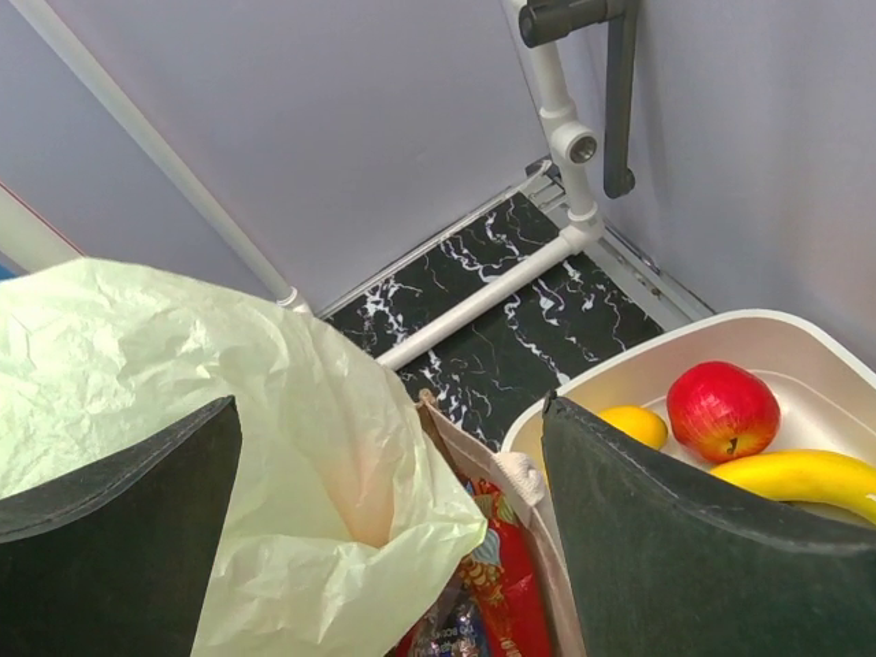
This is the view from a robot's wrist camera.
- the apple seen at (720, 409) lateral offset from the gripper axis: 254 mm right
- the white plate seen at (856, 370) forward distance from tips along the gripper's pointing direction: 163 mm
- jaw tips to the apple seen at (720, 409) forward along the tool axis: 163 mm
